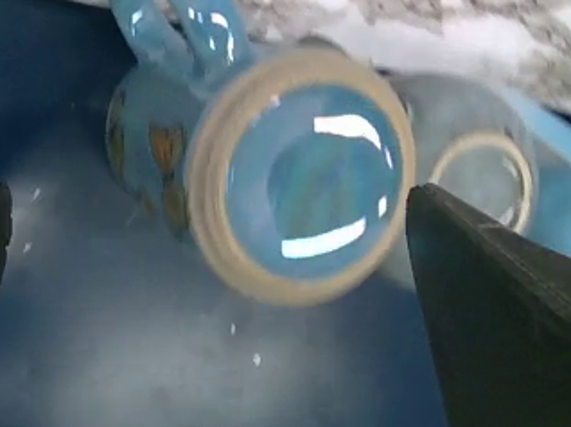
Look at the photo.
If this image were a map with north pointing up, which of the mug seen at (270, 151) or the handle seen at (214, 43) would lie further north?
The handle.
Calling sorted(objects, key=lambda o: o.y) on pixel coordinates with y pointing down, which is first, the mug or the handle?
The handle.
